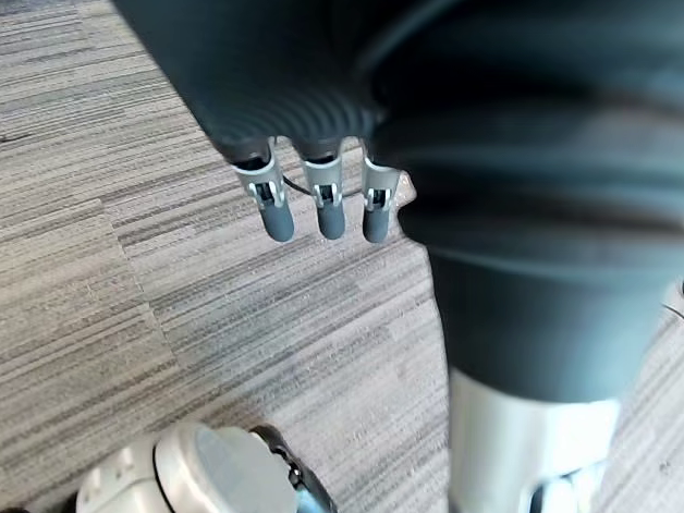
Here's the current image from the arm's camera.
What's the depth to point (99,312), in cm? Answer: 47.7
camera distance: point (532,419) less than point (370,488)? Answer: yes
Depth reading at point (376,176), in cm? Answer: 16.2
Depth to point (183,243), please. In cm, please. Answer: 53.6
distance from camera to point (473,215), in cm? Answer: 6.3
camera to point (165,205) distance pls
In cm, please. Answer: 55.2
